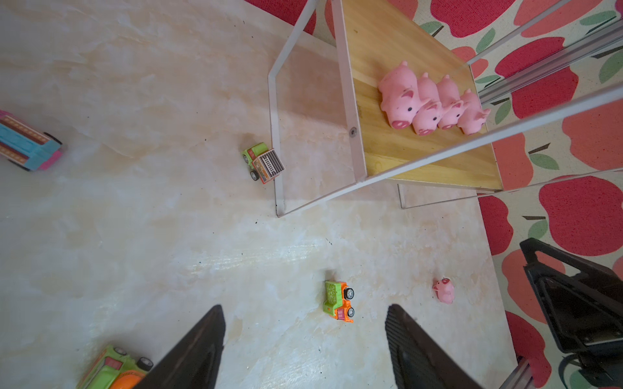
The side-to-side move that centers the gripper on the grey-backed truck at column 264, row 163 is 4.7 cm to the left.
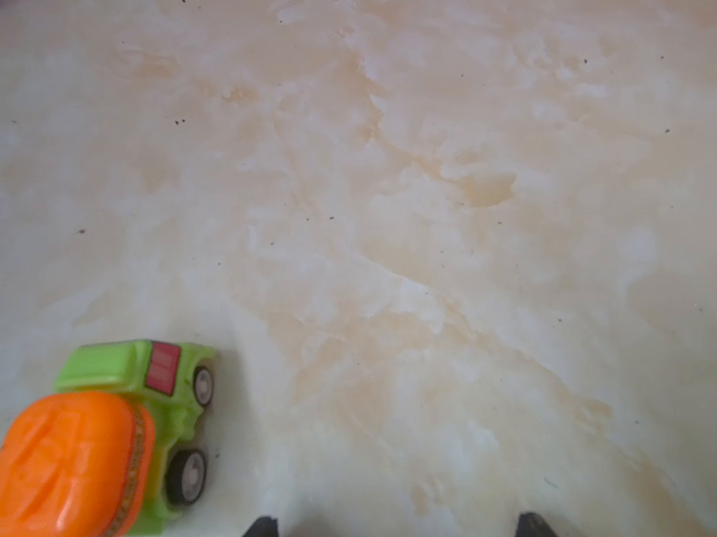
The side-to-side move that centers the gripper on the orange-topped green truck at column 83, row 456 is 6.5 cm to the left.
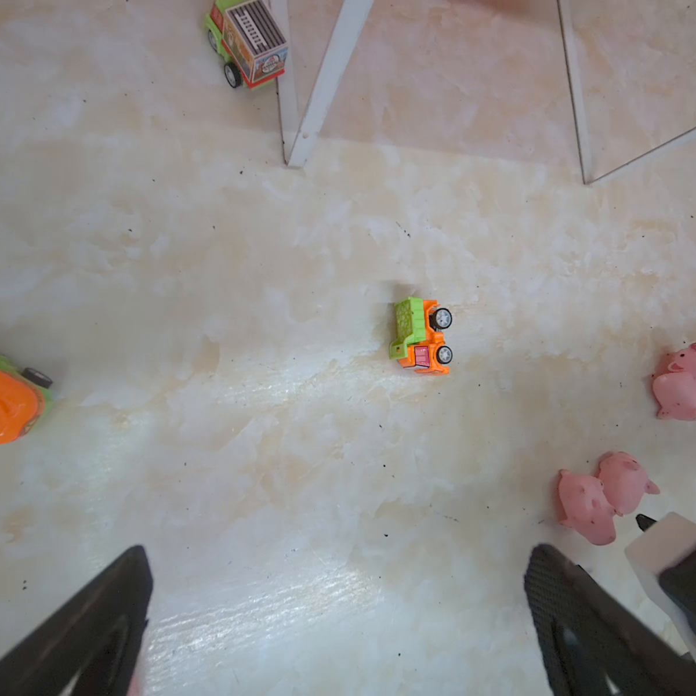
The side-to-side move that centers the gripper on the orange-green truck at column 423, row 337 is 5.5 cm to the right.
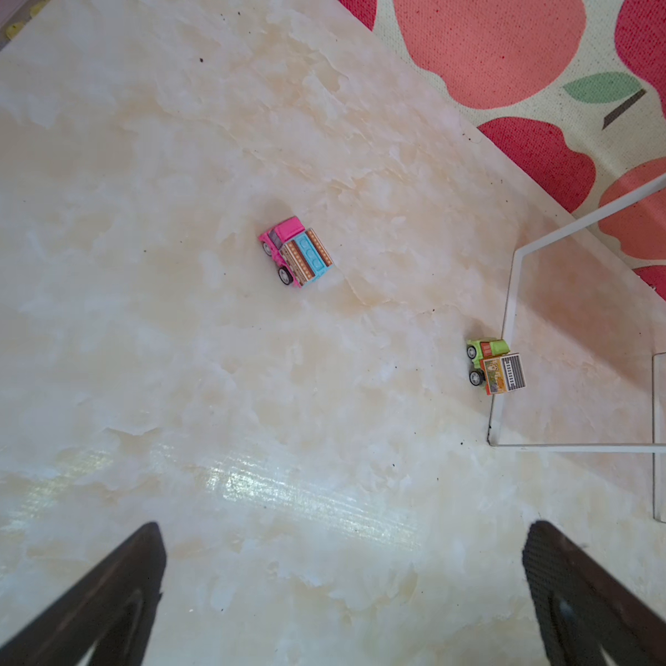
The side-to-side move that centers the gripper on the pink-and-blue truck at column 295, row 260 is 3.1 cm to the left.
